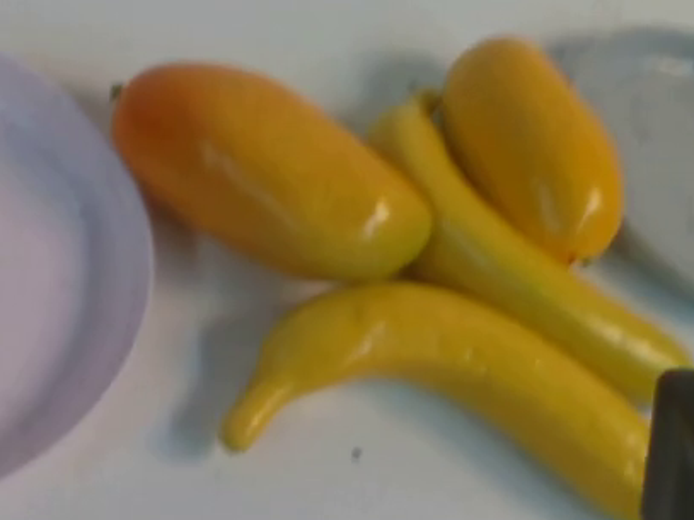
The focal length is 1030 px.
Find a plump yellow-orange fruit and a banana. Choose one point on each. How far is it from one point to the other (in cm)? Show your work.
Plump yellow-orange fruit: pixel (227, 147), depth ≈ 34.5 cm
Banana: pixel (478, 256), depth ≈ 38.1 cm
Gap across the image ≈ 9.6 cm
Depth gap = 38.1 - 34.5 = 3.6 cm
Distance = √(gap across the image² + depth gap²) = √(9.6² + 3.6²) = 10.3 cm
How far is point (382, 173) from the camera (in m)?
0.366
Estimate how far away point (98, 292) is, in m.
0.346
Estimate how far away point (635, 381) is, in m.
0.376
